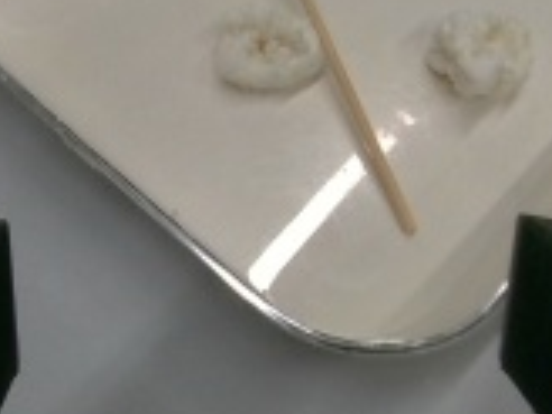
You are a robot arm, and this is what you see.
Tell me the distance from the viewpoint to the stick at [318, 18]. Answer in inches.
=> Roughly 7.1 in.
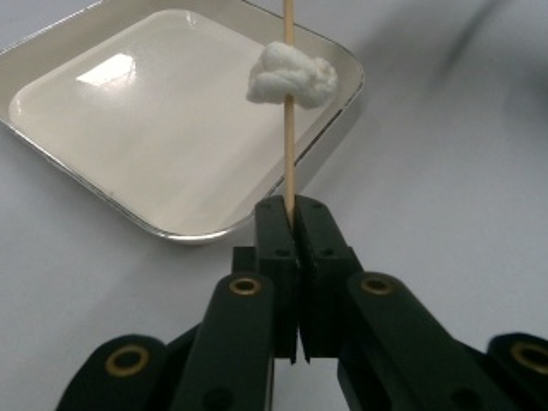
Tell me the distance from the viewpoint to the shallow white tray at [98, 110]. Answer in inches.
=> Roughly 7.1 in.
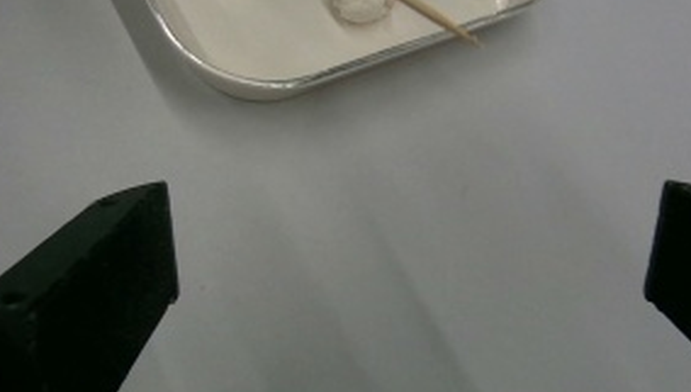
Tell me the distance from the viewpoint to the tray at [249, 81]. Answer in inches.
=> Roughly 5.5 in.
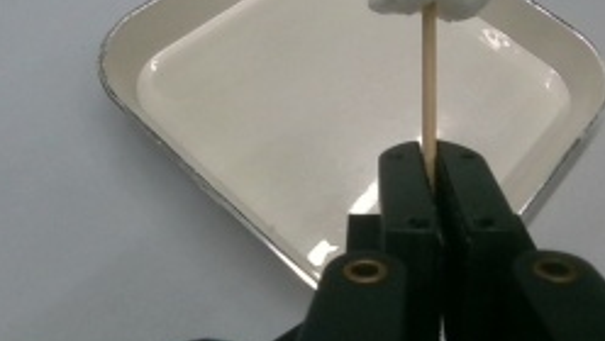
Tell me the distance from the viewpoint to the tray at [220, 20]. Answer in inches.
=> Roughly 8.7 in.
